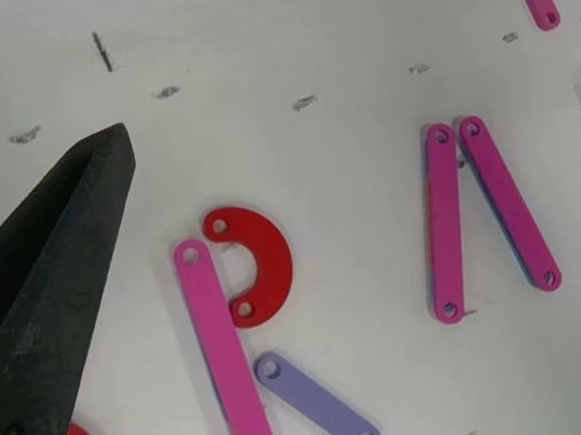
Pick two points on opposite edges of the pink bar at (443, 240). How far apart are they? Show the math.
Real size ≈ 13.1 cm
Opposite edges: (438, 123), (448, 322)
Size in the image = √((448 - 438)² + (322 - 123)²) = 199 px
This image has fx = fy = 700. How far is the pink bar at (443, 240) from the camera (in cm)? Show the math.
Distance from the camera = focal length · real size / size in the image = 700 · 13.1 / 199 = 46.1 cm
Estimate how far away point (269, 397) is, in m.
0.399
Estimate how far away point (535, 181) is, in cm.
49.4
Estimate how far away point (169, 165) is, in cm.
40.8
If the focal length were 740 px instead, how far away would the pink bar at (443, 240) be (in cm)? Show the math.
Distance from the camera = focal length · real size / size in the image = 740 · 13.1 / 199 = 48.7 cm
